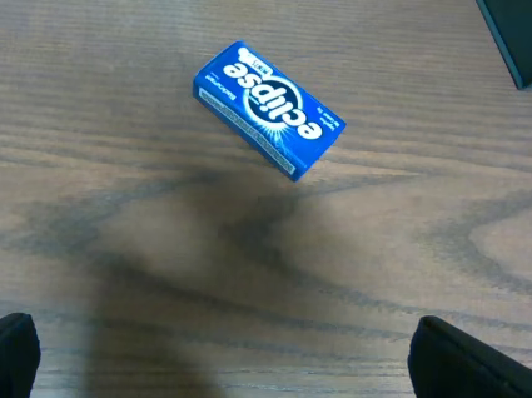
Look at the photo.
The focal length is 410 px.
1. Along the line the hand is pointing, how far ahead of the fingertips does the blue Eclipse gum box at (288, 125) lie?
13.0 centimetres
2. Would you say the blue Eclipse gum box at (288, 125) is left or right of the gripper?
right
